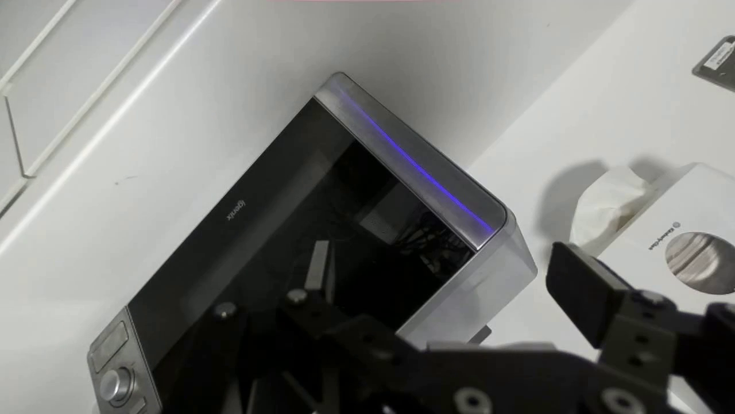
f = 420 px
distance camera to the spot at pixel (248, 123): 422 mm
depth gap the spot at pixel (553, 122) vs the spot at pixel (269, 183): 308 mm
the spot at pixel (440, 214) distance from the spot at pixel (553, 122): 508 mm
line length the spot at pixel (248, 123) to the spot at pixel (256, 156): 44 mm
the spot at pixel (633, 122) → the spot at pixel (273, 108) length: 582 mm
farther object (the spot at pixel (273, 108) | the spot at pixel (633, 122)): The spot at pixel (633, 122)
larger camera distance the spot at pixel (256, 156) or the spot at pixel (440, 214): The spot at pixel (256, 156)
